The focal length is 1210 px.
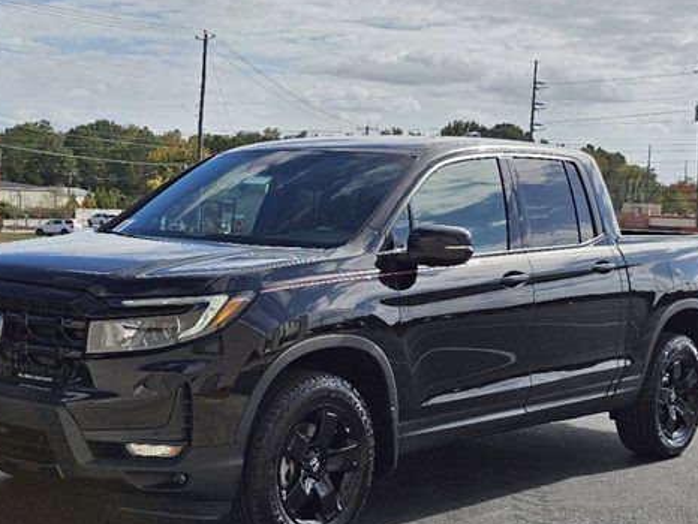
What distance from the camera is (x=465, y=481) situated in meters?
7.09

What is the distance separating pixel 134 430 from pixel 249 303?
0.72 m

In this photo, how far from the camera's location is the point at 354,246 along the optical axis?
5754 mm

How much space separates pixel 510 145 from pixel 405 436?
2016 mm

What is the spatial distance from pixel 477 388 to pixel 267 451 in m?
1.52

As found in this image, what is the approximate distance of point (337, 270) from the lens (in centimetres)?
556

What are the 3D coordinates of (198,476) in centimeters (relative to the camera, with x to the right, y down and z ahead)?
(-62, 88, 495)

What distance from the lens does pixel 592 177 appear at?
7.59m

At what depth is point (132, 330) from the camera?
4.95 m

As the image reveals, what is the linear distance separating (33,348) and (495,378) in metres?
2.51

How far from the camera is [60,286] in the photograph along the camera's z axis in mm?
5046

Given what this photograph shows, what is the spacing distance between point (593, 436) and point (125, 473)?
4.68 m

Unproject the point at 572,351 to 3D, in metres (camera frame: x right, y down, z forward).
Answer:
(1.28, 0.51, 6.92)

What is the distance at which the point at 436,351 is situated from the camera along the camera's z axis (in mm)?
5999

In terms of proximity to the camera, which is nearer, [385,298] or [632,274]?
[385,298]

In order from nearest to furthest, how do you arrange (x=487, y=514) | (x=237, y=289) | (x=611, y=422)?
(x=237, y=289)
(x=487, y=514)
(x=611, y=422)

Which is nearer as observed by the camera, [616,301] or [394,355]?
[394,355]

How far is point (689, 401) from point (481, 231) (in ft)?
8.03

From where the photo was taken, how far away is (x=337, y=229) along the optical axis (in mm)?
5927

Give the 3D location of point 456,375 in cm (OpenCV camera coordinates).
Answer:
(54, 57, 614)

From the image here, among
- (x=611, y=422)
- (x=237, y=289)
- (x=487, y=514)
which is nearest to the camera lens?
(x=237, y=289)

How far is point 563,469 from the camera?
7.57 metres
